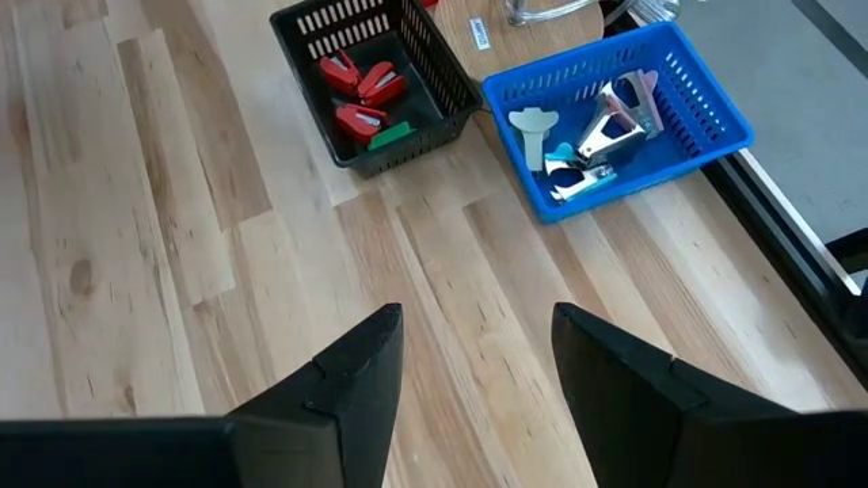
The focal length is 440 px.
If the gripper moves 150 mm in the direction it points, is it still short of the black basket near [381, 29], or not? yes
In which direction and by how much should the end effector translate sideways to align with the black basket near [381, 29]? Reply in plain English. 64 mm left to line up with the black basket near [381, 29].
how far sideways is the red stapler near [384, 83] from the tool tip
Answer in a sentence. My estimate is 59 mm left.
Gripper needs to go left or right to reach the blue basket near [556, 83]? Tell me briefly. Going by the photo, right.
How far forward must the end effector still travel before its fingertips draw even with the blue basket near [556, 83]? Tell me briefly. 260 mm ahead.
please estimate depth for the red stapler near [384, 83]
Answer in a sentence. It's about 363 mm away.
